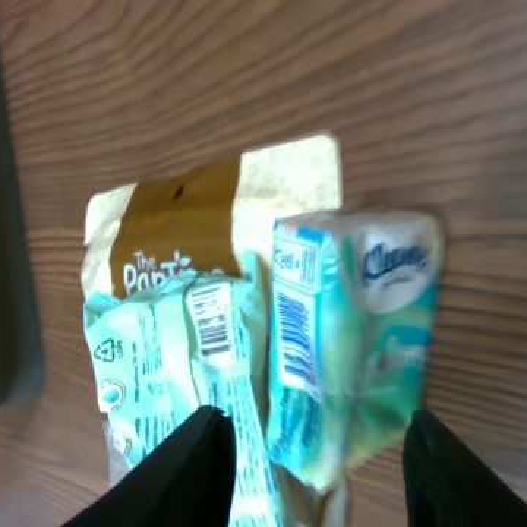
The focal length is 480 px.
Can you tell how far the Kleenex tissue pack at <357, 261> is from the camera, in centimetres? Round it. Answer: 12
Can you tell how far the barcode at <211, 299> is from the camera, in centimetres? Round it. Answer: 17
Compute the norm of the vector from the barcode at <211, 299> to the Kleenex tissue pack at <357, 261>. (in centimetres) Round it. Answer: 8
